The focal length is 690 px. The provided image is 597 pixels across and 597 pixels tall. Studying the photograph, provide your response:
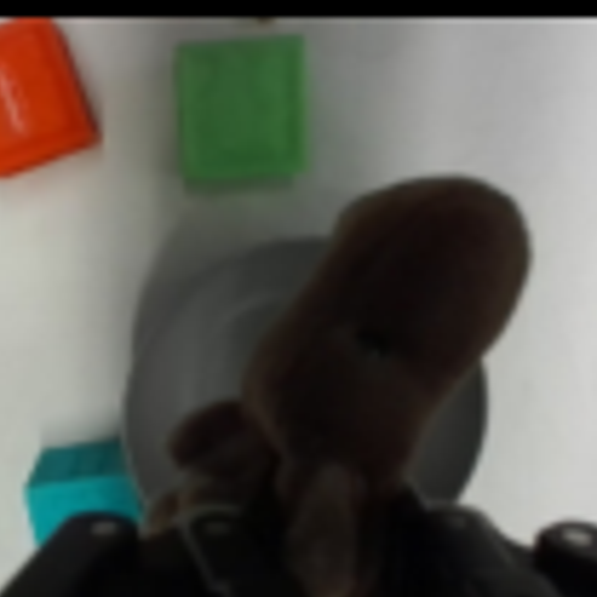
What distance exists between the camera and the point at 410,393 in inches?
5.43

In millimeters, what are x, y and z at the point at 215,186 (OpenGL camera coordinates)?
(-44, 57, -367)

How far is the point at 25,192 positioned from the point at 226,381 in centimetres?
14.4

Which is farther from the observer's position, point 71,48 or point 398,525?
point 71,48

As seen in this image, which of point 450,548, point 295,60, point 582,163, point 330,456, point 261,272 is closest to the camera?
point 450,548

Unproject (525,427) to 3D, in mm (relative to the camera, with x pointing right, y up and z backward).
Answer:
(130, -76, -417)

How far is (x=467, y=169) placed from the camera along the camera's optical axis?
0.388 m

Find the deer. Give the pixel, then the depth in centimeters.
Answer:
(387, 347), 14.0 centimeters

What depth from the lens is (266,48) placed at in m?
0.310

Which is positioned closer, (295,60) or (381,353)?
(381,353)

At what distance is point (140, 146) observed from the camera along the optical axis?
0.358m

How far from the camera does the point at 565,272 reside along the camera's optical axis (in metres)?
0.407

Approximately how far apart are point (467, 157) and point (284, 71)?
0.121 meters

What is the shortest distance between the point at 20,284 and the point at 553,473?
1.069 feet

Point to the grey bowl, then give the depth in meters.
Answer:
[180, 324], 0.336 meters

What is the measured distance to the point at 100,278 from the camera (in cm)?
36.4

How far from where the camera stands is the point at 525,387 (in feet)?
1.356

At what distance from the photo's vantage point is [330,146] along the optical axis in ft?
1.227

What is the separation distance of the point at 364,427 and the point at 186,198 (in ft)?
0.836
